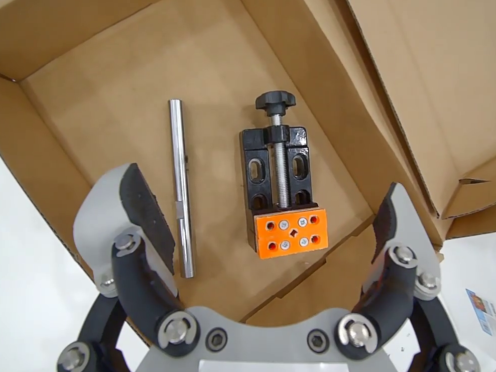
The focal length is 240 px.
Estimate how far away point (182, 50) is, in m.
0.211
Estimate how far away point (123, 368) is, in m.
0.069
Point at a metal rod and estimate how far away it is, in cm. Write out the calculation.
Position in the image: (181, 189)
Endpoints: (175, 98), (188, 278)
Size in pixels = sqrt((188 - 175)**2 + (278 - 98)**2) = 180 px
Physical size ~ 15.7 cm
Distance = focal length * physical size / size in pixels = 240 * 15.7 / 180 = 20.9 cm
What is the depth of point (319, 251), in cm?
24.0
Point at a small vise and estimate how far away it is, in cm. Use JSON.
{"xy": [282, 199], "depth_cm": 19.9}
